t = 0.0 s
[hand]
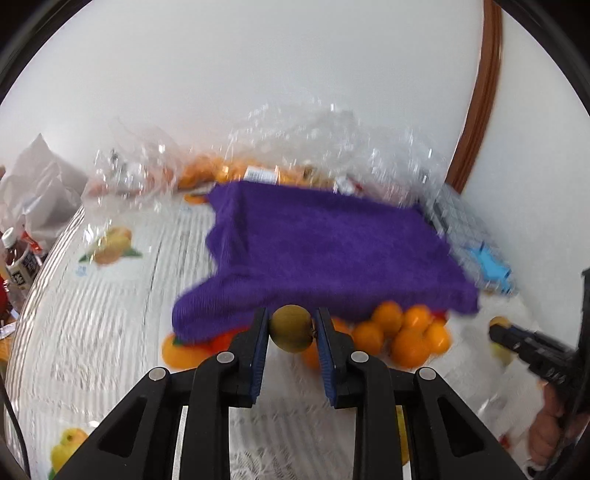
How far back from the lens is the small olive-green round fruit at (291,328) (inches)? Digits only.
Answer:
4.3
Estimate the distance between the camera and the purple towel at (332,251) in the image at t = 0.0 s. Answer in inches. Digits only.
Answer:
11.1
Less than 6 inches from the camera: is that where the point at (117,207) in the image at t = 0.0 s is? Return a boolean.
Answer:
False
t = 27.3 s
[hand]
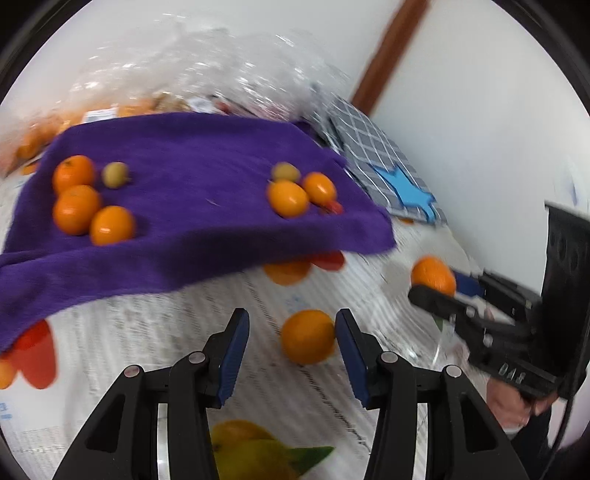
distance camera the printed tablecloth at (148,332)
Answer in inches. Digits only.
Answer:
4.2
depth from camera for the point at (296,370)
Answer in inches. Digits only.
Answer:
5.0
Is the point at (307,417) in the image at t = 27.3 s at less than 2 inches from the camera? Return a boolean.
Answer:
False
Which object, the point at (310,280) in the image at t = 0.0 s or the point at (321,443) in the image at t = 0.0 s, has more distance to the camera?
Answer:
point at (310,280) in the image at t = 0.0 s
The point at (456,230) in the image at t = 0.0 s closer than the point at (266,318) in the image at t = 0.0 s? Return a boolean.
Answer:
False
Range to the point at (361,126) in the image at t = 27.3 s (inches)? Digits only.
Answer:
15.6
